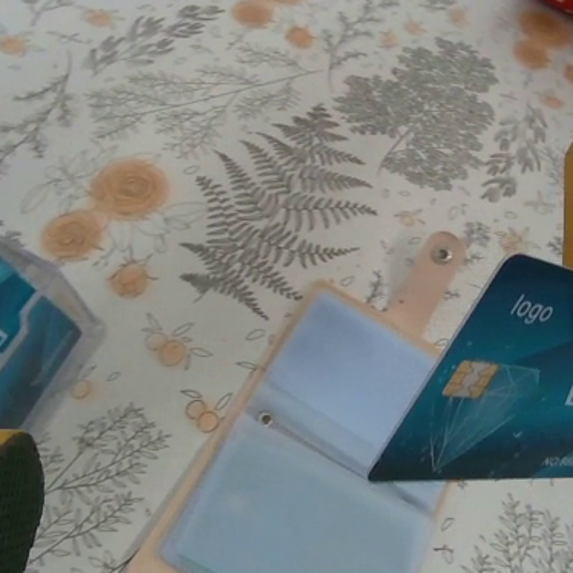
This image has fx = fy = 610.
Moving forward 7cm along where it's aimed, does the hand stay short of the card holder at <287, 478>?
yes
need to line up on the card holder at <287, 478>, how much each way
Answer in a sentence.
1.3cm to the left and 13.5cm down should do it.
